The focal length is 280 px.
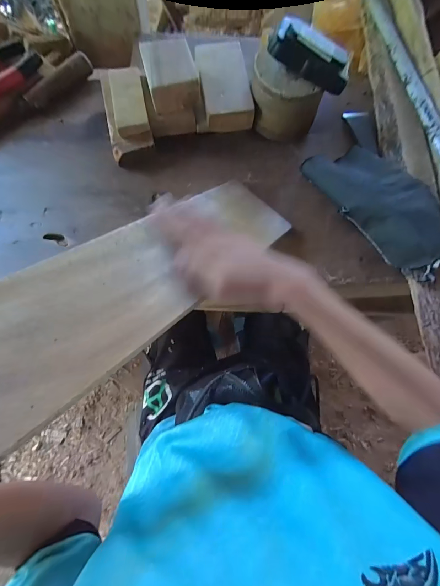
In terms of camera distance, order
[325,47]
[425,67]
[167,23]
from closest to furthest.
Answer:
1. [325,47]
2. [425,67]
3. [167,23]

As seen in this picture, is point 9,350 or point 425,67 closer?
point 9,350

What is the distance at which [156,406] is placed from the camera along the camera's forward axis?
1.556 ft

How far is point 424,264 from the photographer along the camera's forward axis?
33.0 cm

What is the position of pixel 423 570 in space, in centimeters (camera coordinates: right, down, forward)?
(10.8, 14.8, 14.9)

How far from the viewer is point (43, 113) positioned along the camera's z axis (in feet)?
1.378

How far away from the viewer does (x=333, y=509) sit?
18.9 centimetres

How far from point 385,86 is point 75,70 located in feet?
1.554

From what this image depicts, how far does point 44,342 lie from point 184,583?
17.0 centimetres

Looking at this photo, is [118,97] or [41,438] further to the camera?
[41,438]

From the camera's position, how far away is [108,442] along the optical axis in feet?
3.326

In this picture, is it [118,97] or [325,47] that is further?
[118,97]

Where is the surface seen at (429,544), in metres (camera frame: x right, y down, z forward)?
(0.118, 0.142, 0.158)

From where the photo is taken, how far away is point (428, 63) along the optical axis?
41.8cm

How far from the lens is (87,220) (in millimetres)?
377

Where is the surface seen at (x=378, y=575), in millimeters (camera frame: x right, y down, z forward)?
(84, 150, 149)

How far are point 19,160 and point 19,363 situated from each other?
0.364 metres

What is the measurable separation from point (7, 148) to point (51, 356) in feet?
1.275

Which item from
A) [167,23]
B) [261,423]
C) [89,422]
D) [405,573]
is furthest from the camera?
[167,23]

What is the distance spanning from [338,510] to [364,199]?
32.4 cm

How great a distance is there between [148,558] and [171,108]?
46.7 cm

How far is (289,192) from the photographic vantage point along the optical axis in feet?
1.336

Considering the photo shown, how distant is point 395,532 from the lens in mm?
168
